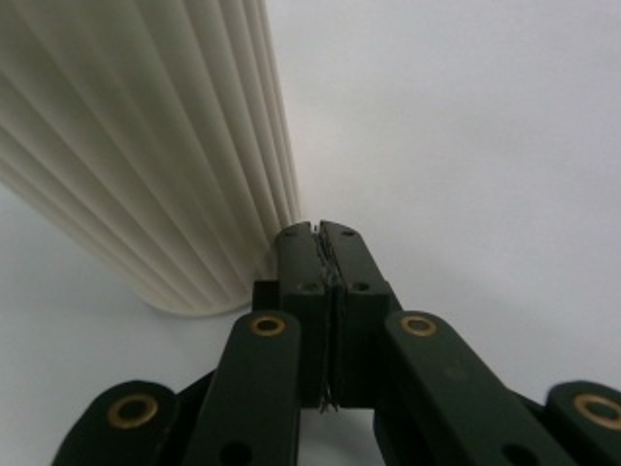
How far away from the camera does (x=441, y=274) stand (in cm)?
11.3

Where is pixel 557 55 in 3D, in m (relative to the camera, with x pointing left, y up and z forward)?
(-0.081, 0.059, 0.144)

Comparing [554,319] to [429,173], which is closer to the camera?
[554,319]

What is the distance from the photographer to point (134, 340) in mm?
110

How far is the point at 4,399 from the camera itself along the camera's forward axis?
0.10 metres

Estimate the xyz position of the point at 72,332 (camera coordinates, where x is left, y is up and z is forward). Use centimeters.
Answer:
(6.6, -2.8, 11.2)

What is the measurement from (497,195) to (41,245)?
137 mm

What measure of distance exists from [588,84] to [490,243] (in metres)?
0.07

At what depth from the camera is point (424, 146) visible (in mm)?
132

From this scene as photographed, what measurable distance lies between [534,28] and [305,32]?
0.08m

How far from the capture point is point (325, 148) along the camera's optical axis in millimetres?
134

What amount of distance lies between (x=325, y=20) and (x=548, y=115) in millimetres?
86

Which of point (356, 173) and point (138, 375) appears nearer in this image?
point (138, 375)

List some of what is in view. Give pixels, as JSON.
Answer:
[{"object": "cream bottle", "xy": [111, 136]}]

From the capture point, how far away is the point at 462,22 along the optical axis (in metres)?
0.15

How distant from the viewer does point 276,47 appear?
15.7cm

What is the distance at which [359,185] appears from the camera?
0.418ft

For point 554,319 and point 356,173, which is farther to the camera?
point 356,173
